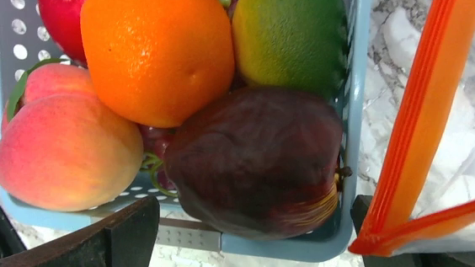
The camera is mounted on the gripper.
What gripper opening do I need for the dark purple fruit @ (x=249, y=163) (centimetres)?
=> 7.7 centimetres
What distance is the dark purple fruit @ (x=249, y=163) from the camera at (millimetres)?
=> 133 millimetres
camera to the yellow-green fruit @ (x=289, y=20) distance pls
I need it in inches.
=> 6.2 inches
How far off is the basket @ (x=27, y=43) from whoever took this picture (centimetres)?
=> 20.2 centimetres
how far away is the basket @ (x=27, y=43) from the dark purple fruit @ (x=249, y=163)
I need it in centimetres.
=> 17.4 centimetres
